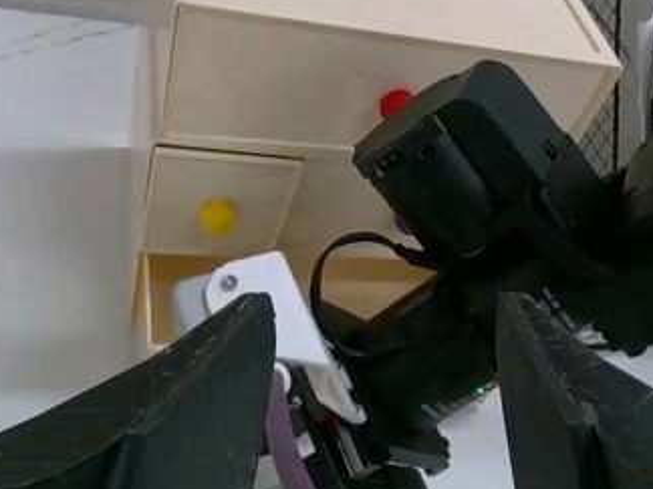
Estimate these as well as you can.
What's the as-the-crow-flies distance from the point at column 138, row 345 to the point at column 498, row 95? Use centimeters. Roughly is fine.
27 centimeters
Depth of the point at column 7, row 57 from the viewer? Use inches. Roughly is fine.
Approximately 25 inches.
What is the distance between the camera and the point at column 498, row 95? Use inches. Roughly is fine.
12 inches, roughly.
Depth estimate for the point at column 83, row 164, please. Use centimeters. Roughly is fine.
That's 59 centimeters.
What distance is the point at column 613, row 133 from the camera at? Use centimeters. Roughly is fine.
It's roughly 56 centimeters from the lens.
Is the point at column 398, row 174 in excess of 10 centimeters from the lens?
yes
